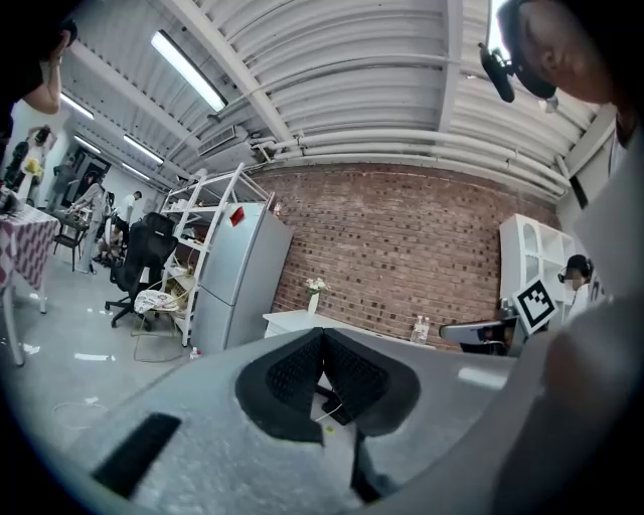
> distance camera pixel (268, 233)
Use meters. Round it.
1.3 meters.
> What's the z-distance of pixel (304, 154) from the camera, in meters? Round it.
1.7 meters.
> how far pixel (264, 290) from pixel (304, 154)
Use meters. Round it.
1.7 meters.
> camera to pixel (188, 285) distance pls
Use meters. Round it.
1.3 meters.
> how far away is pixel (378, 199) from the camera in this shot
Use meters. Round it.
1.5 meters.
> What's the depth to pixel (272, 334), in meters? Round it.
0.9 meters.
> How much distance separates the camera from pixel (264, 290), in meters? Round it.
1.4 meters.
